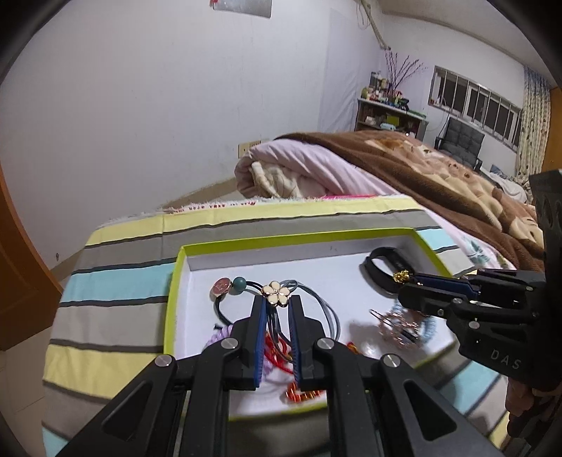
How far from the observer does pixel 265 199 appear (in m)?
0.321

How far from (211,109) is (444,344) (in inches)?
50.46

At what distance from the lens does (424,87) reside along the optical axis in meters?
1.489

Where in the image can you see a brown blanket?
(439, 175)

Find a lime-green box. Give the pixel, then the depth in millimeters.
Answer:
(177, 270), 175 millimeters

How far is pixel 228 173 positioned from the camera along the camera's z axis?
51.05 inches

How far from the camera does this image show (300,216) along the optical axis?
0.297 meters

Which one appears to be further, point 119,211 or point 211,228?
point 119,211

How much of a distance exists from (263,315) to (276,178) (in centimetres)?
49.8

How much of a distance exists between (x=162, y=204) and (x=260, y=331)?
1.210 metres

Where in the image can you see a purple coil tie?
[219,335]

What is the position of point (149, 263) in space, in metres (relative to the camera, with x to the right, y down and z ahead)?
(-0.149, 0.021, 0.216)

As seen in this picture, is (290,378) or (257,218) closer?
(290,378)

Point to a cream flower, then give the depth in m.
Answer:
[276,293], 0.123 m

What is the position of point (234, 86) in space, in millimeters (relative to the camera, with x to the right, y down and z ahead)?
(-253, -900, 962)

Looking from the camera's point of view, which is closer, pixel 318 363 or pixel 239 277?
pixel 318 363

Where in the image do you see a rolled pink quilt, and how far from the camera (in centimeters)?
(298,168), 53.1 centimeters

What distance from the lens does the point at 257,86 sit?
41.57 inches

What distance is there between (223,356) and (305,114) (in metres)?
1.775

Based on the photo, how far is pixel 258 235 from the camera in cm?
26.4

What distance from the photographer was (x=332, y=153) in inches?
21.58

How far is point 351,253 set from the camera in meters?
0.245
